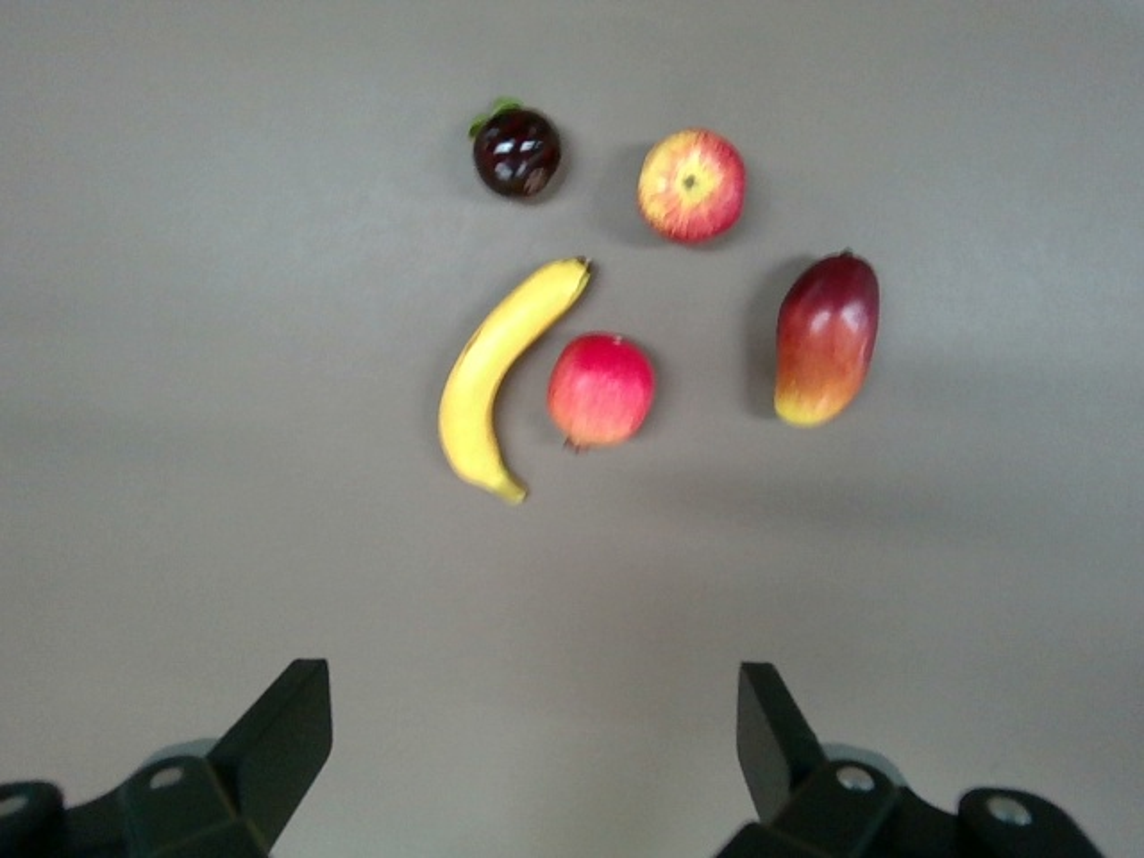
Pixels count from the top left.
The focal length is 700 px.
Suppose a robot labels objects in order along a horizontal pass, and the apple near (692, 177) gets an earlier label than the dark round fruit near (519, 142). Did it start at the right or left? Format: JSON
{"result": "right"}

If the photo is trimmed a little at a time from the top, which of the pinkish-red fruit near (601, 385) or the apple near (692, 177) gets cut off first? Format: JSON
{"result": "the apple"}

